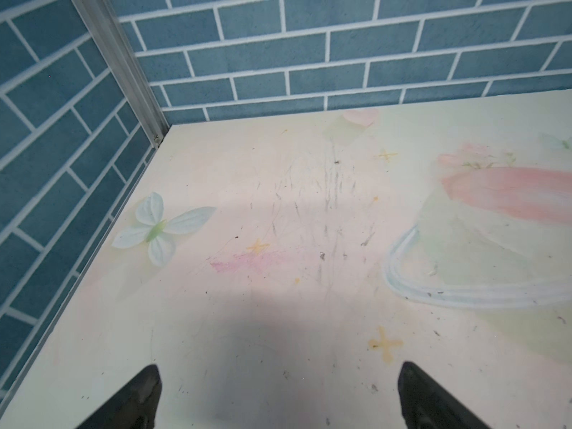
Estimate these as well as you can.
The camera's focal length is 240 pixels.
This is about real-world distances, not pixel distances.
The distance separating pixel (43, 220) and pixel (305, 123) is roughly 357 mm.
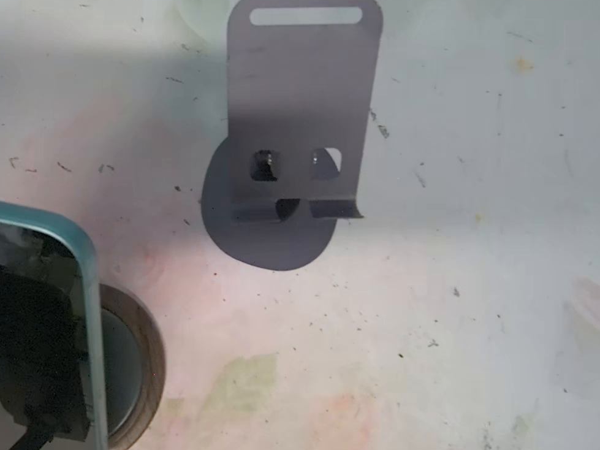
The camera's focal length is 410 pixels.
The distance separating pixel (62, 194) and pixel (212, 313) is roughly 112 mm.
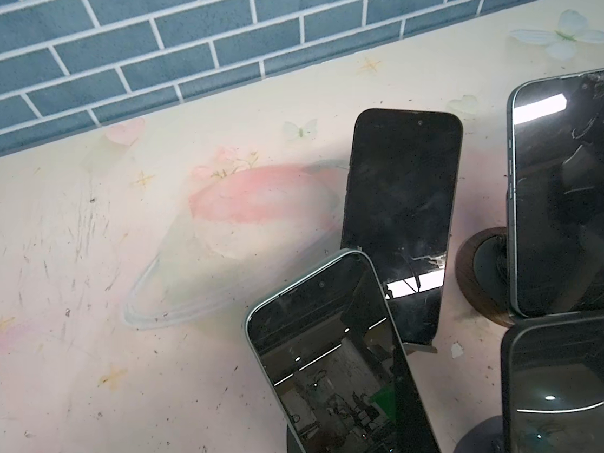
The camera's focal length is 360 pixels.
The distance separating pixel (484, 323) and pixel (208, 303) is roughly 241 mm.
